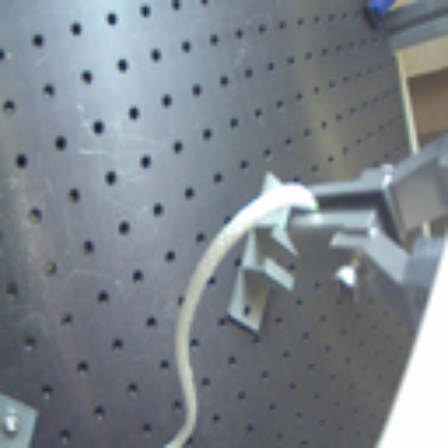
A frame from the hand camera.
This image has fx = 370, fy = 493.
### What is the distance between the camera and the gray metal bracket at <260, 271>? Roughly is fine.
25 centimeters

